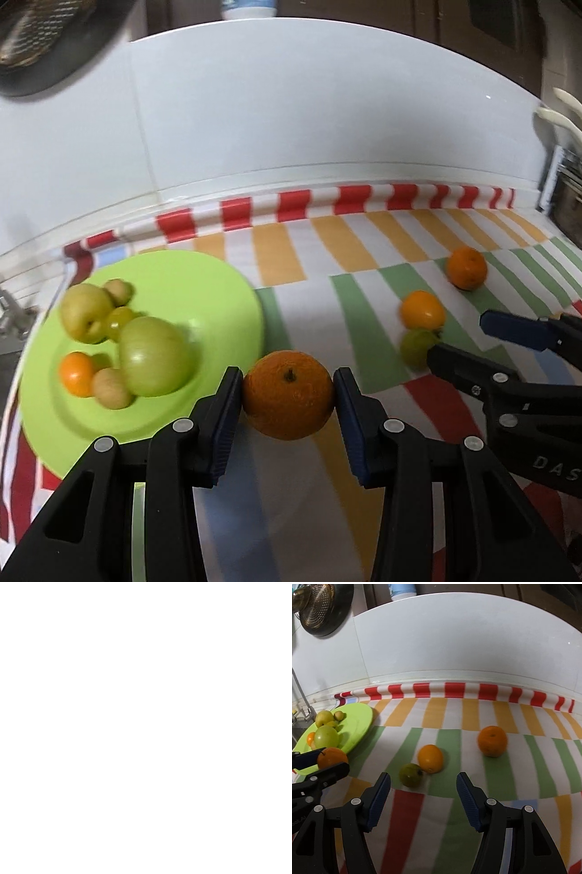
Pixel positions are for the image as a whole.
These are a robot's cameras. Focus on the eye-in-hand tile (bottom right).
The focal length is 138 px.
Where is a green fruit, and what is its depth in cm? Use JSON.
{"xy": [410, 774], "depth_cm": 14.4}
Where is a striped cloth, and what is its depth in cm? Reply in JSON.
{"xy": [499, 780], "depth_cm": 14.3}
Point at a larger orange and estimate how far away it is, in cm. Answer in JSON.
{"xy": [492, 741], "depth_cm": 15.2}
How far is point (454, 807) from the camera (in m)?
0.13
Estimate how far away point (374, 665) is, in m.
0.30
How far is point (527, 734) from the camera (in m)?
0.19
